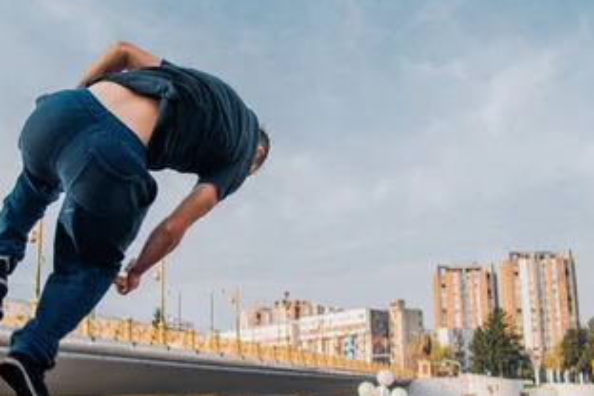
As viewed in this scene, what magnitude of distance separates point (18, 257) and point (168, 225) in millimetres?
722

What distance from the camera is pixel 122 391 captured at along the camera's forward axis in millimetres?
43019

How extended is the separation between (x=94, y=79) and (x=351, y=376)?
6040 centimetres

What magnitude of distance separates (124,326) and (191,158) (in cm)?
3242

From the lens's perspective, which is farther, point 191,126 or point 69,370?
point 69,370

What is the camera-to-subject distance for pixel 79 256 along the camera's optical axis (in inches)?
112

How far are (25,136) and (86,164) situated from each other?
1.07 feet

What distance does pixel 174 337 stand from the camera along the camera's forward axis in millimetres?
39819

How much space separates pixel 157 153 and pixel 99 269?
1.55 ft

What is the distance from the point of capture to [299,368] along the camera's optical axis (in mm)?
51133

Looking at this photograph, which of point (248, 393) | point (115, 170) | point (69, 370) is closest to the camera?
point (115, 170)

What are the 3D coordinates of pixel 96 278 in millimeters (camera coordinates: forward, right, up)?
(2824, -731, -295)

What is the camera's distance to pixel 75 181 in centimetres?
255

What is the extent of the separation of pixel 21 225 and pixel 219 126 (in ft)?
2.94

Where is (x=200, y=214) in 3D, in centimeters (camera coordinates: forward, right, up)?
(287, -36, -6)

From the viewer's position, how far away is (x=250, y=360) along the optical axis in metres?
44.2

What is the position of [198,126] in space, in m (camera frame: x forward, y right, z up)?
(2.87, -0.36, 0.26)

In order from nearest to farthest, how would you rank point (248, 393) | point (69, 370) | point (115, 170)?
point (115, 170) → point (69, 370) → point (248, 393)

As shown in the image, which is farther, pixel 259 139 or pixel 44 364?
pixel 259 139

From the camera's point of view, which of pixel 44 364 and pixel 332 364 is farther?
pixel 332 364

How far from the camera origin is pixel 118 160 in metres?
2.55

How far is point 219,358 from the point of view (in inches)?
1576

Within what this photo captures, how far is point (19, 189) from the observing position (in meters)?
3.01
